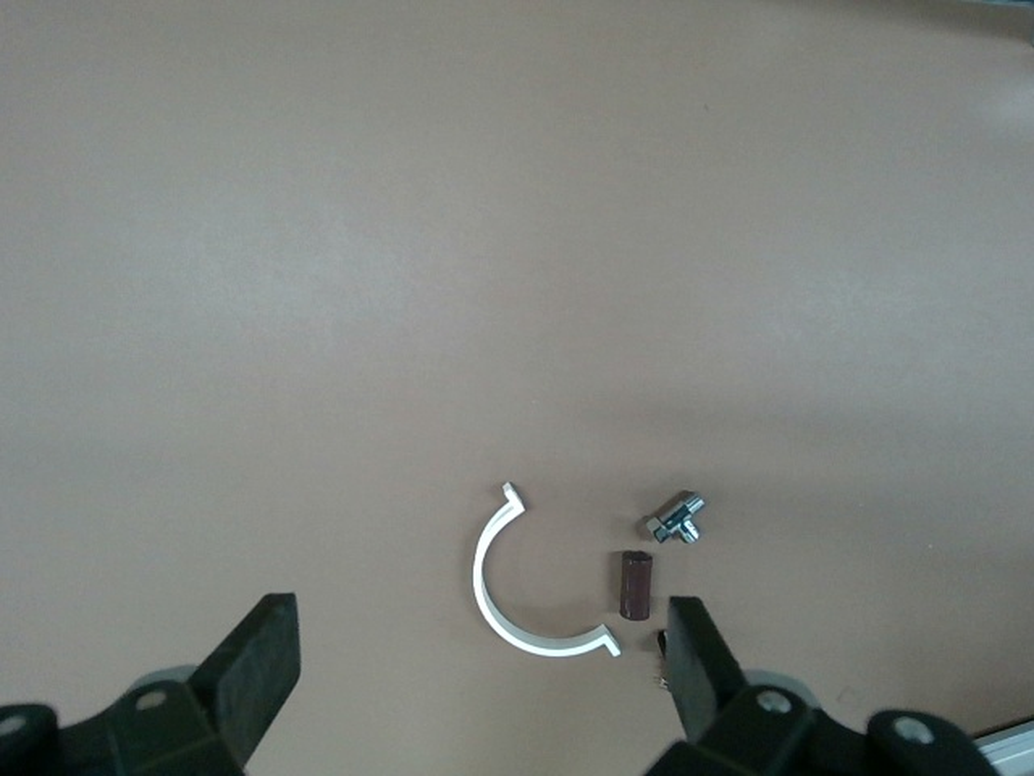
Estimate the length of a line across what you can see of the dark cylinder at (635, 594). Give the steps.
Real span ~ 6.6 cm
Endpoints: (634, 620), (637, 552)
Apparent span = sqrt((637 - 634)**2 + (620 - 552)**2) = 68 px
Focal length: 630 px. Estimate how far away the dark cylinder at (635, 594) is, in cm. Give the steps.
Depth = focal length * real span / apparent span = 630 * 6.6 / 68 = 61.1 cm
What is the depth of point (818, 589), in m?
0.631
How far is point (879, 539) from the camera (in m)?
0.627
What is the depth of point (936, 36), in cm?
58.2
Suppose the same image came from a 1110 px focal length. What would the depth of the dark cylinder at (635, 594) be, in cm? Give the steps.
Depth = focal length * real span / apparent span = 1110 * 6.6 / 68 = 107.7 cm
